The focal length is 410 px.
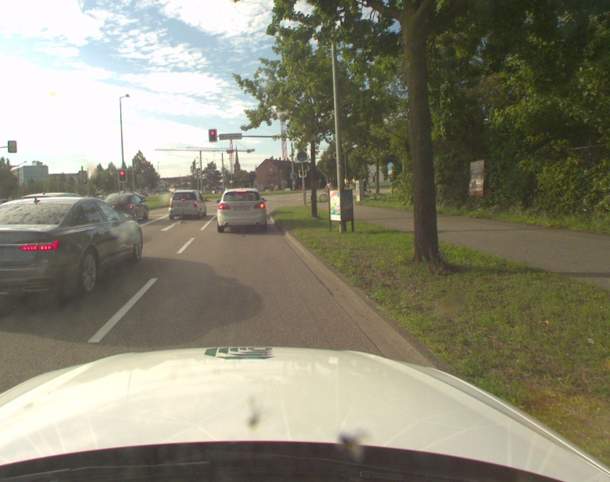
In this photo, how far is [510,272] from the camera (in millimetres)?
6641

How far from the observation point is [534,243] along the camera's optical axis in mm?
8938

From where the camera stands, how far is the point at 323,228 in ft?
44.3

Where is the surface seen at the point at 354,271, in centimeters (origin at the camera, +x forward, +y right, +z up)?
(687, 68, -45)

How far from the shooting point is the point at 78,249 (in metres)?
5.37

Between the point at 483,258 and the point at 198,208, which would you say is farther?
the point at 198,208

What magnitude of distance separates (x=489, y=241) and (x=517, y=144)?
5041 mm

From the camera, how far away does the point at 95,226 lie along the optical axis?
6195 millimetres

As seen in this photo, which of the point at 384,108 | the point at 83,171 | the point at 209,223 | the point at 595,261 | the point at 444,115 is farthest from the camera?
the point at 83,171

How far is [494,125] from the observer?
473 inches

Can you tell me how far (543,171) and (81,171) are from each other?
27125 mm

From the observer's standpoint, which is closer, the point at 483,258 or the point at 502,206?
the point at 483,258

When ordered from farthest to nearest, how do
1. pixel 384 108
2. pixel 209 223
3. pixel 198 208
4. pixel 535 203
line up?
pixel 198 208 > pixel 209 223 > pixel 384 108 > pixel 535 203

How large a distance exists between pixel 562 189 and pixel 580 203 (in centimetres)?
50

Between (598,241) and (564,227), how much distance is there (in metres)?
2.08

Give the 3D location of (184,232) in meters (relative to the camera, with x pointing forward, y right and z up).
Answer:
(14.52, -4.48, 0.27)

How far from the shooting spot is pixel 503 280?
6.26 m

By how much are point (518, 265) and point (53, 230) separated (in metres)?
6.67

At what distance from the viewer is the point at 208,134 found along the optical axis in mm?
30123

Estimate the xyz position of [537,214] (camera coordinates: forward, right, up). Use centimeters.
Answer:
(1231, 600, 79)

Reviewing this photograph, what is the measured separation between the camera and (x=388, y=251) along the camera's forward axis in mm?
8747

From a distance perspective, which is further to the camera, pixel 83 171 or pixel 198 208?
pixel 83 171

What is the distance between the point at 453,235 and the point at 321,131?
354 inches
